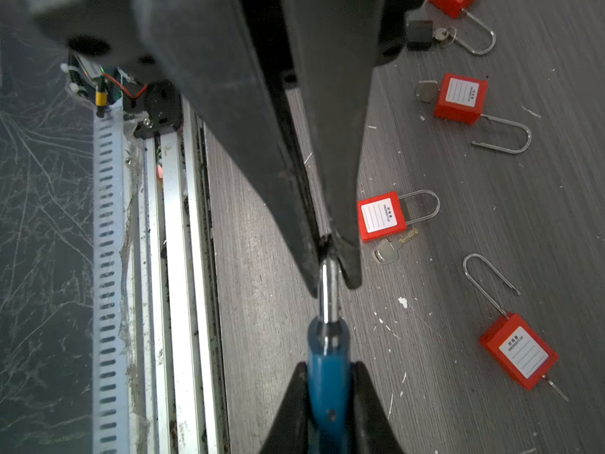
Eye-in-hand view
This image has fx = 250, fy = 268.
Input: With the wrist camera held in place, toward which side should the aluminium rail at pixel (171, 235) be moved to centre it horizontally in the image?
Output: Right.
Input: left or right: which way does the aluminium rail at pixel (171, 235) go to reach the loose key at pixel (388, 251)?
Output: Right.
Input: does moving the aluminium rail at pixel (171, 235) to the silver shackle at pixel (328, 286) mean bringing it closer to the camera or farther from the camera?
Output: Closer.
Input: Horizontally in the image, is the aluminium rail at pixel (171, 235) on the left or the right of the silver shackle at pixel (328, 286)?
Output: Left.
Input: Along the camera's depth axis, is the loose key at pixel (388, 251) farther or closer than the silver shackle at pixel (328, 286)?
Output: Farther.
